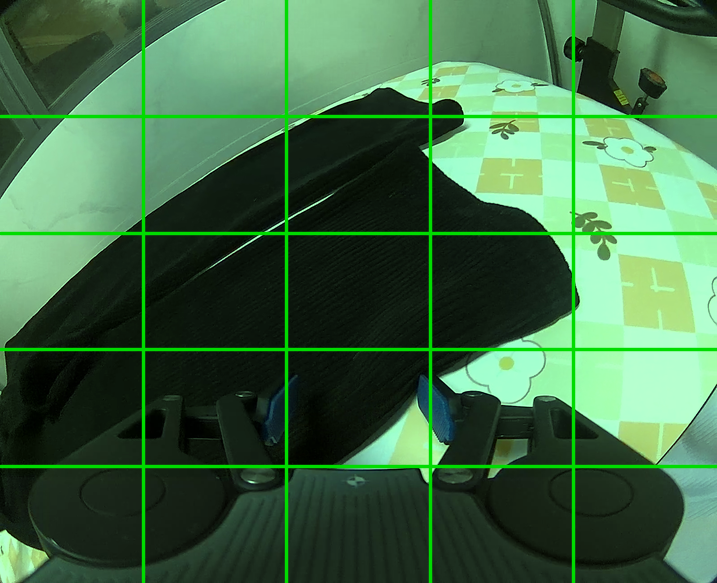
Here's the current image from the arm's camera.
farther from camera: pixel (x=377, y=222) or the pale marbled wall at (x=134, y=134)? Out of pixel (x=377, y=222) and the pale marbled wall at (x=134, y=134), the one further from the camera is the pale marbled wall at (x=134, y=134).
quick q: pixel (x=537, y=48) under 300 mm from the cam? No
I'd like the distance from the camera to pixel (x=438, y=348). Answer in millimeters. Pixel (x=438, y=348) lies at roughly 166 mm from the camera.
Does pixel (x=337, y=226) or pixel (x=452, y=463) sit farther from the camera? When pixel (x=337, y=226) and pixel (x=452, y=463) are compared by camera distance, the farther is pixel (x=337, y=226).
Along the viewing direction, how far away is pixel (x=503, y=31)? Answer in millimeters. The scene depth at pixel (x=503, y=31) is 621 mm.
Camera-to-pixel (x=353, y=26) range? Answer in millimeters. The distance from the camera to pixel (x=353, y=26) is 540 mm.
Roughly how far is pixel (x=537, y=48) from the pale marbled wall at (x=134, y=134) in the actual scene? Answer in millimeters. Pixel (x=537, y=48) and the pale marbled wall at (x=134, y=134) sit about 1078 mm from each other.
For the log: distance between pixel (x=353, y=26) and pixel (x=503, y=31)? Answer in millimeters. Straight-line distance, pixel (x=353, y=26) to pixel (x=503, y=31): 429 mm.
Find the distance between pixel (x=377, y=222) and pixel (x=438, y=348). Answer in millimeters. The estimated distance from pixel (x=438, y=348) to pixel (x=377, y=222) is 116 mm.
